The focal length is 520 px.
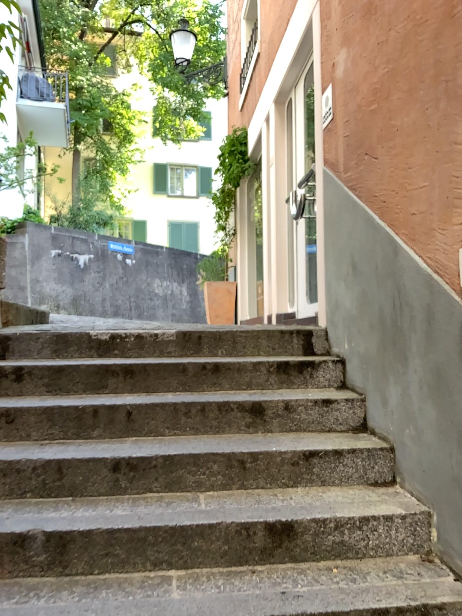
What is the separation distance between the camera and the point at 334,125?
297 centimetres

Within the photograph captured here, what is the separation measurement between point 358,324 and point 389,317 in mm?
386

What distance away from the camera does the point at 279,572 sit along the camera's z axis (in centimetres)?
171

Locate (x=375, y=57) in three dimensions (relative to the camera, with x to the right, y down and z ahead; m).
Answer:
(0.66, -1.14, 2.37)

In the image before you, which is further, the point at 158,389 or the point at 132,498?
the point at 158,389

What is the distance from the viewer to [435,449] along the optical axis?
1.81m

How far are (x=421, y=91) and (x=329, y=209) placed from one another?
3.78 feet

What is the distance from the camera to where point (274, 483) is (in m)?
2.09

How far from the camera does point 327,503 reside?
76.1 inches

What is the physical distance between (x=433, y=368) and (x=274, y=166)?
325 centimetres

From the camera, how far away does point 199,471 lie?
212cm

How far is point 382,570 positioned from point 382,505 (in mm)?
227

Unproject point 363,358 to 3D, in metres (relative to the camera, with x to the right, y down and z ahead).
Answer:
(0.64, 0.26, 2.53)

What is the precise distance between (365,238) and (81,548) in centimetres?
178

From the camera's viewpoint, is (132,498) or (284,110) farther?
(284,110)

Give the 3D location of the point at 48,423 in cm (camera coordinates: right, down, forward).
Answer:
(-84, 53, 236)

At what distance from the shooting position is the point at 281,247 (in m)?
4.59

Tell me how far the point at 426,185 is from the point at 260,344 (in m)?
1.39

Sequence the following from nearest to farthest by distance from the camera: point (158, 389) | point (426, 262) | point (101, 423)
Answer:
point (426, 262) → point (101, 423) → point (158, 389)

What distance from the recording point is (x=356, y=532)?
1.85 m

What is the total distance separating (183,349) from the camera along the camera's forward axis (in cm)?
293

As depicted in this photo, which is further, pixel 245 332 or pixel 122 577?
pixel 245 332

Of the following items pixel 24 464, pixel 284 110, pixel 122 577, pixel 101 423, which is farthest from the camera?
pixel 284 110
